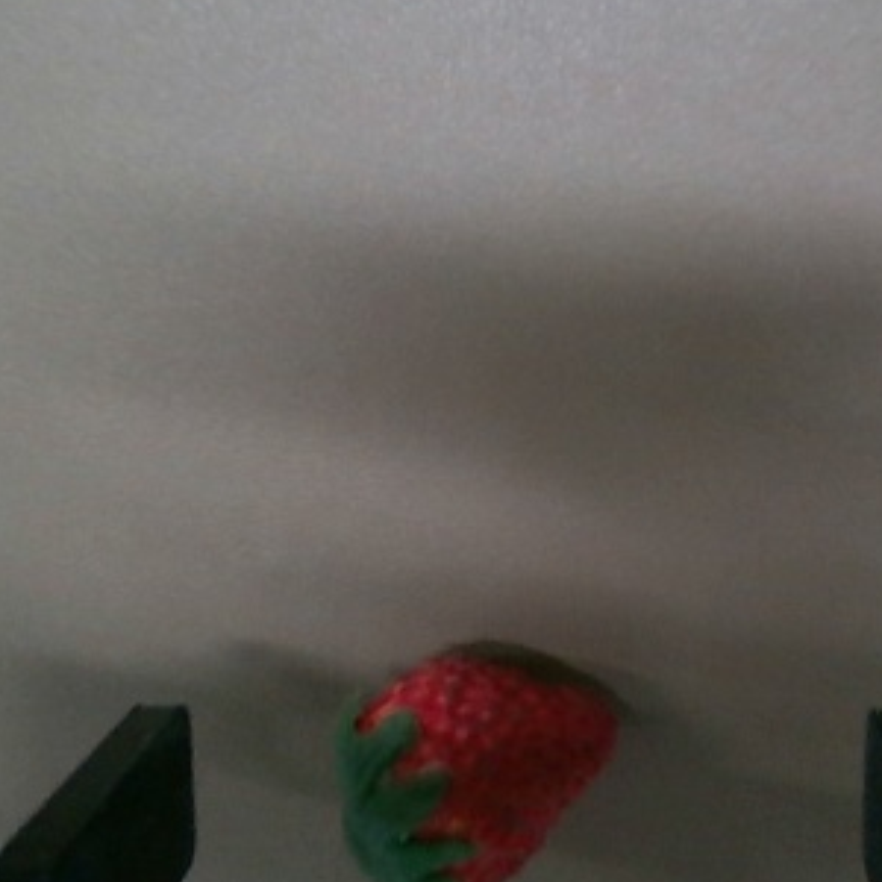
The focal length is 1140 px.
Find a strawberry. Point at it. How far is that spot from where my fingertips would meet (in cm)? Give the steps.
Where the fingertips would meet: pixel (531, 734), depth ≈ 16.4 cm
Strawberry: pixel (465, 759), depth ≈ 15.0 cm
Forward = object depth - fingertip depth = 15.0 - 16.4 = -1.4 cm
Right of the fingertips ≈ -0.8 cm
Down from the fingertips ≈ -0.2 cm
Total distance = sqrt(forward^2 + right^2 + down^2) = sqrt((-1.4)^2 + (-0.8)^2 + (-0.2)^2) = 1.6 cm
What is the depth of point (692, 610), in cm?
16.7
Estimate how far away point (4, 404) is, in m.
0.164
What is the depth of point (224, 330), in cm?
16.1
